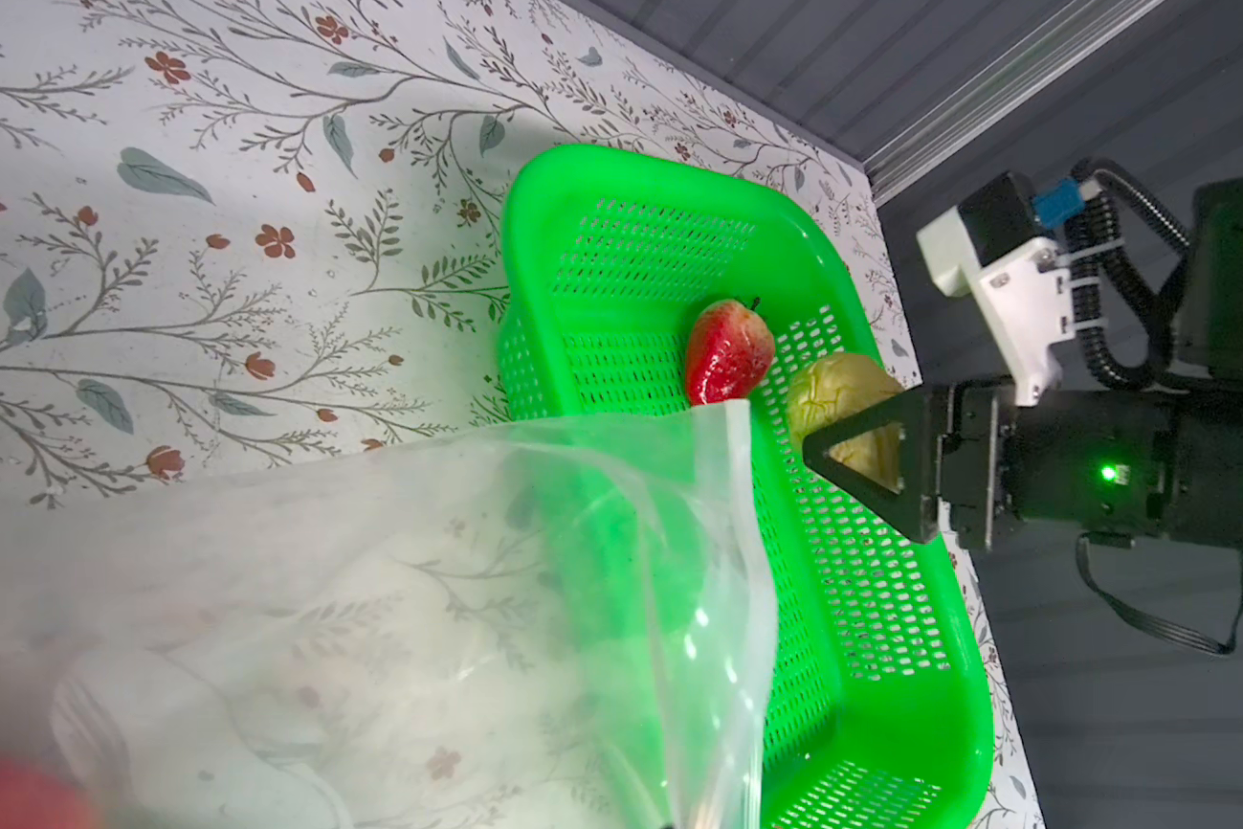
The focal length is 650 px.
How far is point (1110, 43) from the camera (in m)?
0.625
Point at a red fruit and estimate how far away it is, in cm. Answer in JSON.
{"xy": [734, 343], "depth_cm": 42.2}
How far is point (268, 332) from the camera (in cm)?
28.6
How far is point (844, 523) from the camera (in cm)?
45.6
